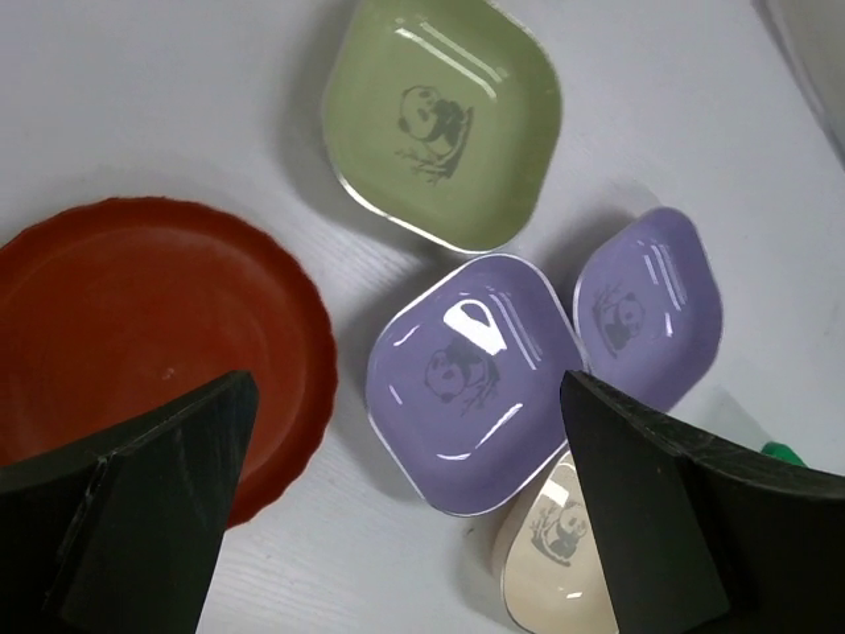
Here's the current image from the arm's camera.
(1) how wide would u say the lavender plate seen at x=468, y=366 is
(Unit: cm)
Solution: 14.2
(2) Which is the more distant of the red plate seen at x=136, y=297 and the light green plate seen at x=441, y=118?
Solution: light green plate
(3) What distance is the lavender plate seen at x=468, y=366 from the camera at (cm)?
Solution: 34.5
